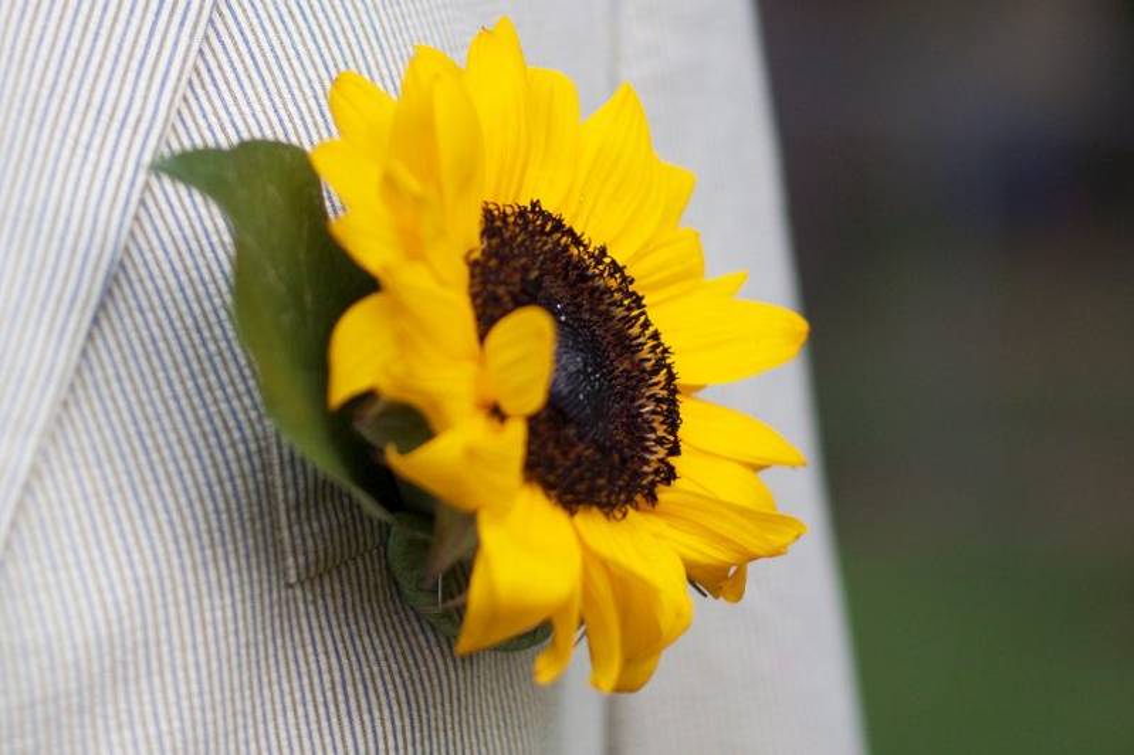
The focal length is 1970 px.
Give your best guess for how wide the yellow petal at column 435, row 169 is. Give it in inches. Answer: About 0.5 in, judging by the image.
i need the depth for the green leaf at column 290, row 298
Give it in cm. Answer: 28.0 cm from the camera.
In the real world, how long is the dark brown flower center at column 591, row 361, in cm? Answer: About 4.9 cm.
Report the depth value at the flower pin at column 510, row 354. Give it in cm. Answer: Somewhere near 26.8 cm.
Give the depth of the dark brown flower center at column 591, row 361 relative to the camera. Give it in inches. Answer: I'd say 12.3 in.
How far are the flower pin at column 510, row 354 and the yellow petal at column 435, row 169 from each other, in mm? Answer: It comes to 29 mm.
